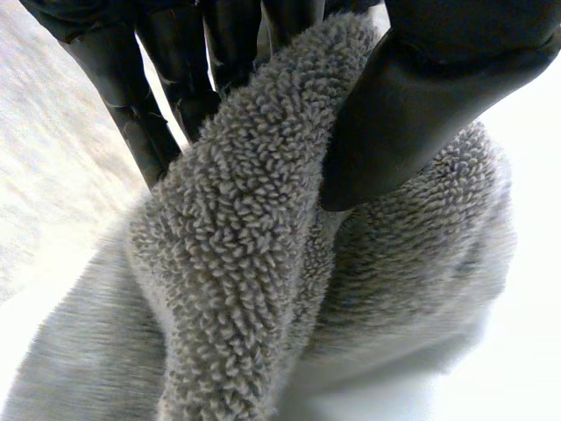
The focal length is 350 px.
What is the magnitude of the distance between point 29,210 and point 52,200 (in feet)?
0.113

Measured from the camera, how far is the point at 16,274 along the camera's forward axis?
1.765 feet

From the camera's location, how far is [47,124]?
551mm

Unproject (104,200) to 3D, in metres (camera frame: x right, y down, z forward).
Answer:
(-0.315, -0.023, 0.610)

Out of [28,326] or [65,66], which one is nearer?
[28,326]

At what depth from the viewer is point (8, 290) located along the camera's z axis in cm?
53.3

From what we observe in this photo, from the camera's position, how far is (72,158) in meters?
0.575

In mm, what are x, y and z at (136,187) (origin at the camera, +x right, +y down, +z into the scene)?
(-272, -49, 643)

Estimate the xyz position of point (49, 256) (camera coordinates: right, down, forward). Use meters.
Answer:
(-0.383, 0.071, 0.564)

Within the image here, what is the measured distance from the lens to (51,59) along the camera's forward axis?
0.547 meters

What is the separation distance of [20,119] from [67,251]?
0.220 meters

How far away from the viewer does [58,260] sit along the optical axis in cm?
57.1

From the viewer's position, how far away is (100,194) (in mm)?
605

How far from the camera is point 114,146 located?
0.614m

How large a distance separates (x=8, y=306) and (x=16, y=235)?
0.360 ft

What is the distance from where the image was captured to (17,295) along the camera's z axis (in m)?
0.540

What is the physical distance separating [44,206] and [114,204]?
0.348 ft

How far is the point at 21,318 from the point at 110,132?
325 mm

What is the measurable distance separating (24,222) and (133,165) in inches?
7.66

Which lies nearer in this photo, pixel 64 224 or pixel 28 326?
pixel 28 326
